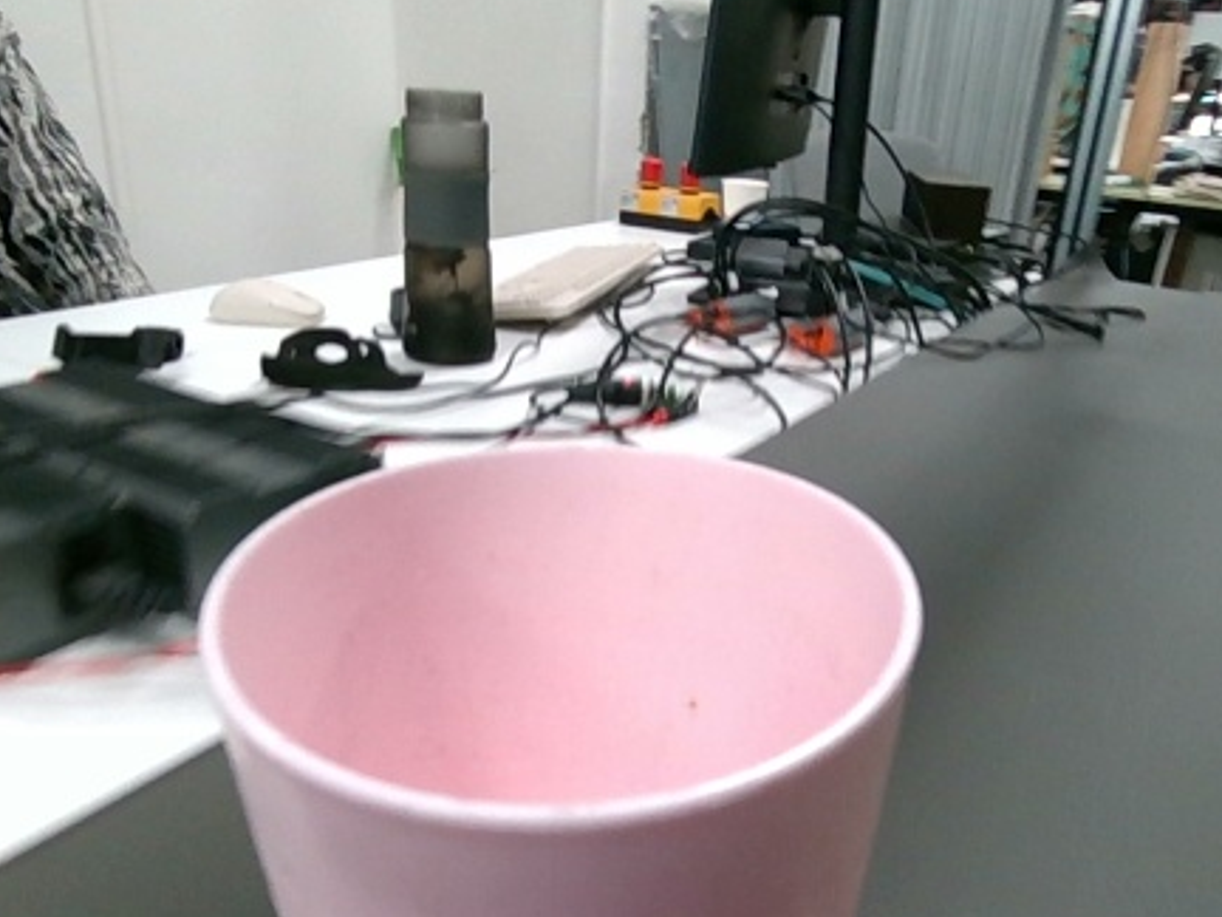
Edge to edge, the dark bottle spans 6.6 centimetres.
The dark bottle has a depth from the camera of 88.2 centimetres.
As the crow flies, the white desk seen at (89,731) to the dark bottle seen at (448,222) is 58.7 centimetres.
The physical length of the dark bottle comes to roughly 21.1 centimetres.
Depth comparison of the monitor and the white desk: the farther is the monitor.
